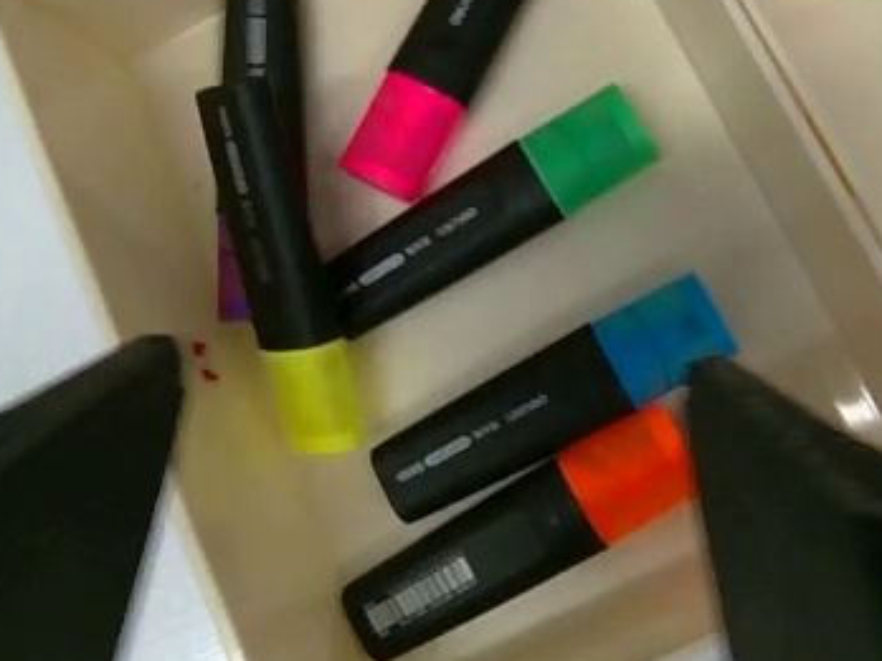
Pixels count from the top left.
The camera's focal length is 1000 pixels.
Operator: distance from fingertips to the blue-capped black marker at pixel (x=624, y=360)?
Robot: 0.127 m
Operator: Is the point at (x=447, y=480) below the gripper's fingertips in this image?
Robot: yes
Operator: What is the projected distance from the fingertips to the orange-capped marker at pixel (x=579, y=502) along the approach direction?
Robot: 0.036 m
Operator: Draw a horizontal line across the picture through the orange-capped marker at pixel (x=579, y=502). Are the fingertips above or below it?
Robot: above
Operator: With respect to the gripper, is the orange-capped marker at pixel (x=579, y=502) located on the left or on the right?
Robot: right
